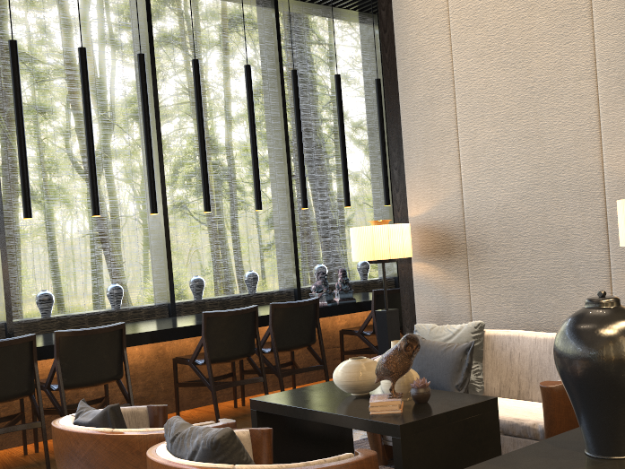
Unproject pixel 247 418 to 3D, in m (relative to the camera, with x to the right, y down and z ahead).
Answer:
(-0.47, 1.36, 5.85)

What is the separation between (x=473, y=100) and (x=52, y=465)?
133 inches

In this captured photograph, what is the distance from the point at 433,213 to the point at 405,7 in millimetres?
1312

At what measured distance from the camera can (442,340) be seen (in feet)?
14.1

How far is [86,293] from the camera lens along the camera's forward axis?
23.8 feet

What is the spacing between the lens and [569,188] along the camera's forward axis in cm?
411

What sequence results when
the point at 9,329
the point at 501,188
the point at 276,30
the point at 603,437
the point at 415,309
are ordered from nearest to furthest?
the point at 603,437 → the point at 501,188 → the point at 415,309 → the point at 9,329 → the point at 276,30

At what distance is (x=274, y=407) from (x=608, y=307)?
1782mm

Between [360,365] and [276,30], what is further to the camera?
[276,30]

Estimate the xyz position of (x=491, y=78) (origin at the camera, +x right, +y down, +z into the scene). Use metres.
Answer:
(1.02, -0.89, 4.49)

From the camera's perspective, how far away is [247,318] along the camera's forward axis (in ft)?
19.2

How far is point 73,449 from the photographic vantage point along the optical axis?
3025 millimetres

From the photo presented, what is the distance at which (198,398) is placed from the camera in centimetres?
646

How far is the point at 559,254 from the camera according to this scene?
4.18 meters

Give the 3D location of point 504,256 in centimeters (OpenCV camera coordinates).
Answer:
(110, 12, 447)

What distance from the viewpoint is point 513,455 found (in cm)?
241

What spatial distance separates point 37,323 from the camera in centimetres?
699

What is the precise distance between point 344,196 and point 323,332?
131cm

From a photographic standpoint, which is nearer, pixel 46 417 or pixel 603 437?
pixel 603 437

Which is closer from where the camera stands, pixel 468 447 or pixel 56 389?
pixel 468 447

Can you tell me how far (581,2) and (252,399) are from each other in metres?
2.58

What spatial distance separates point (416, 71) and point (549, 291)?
1.64m

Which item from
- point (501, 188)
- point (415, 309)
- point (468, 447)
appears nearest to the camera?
point (468, 447)
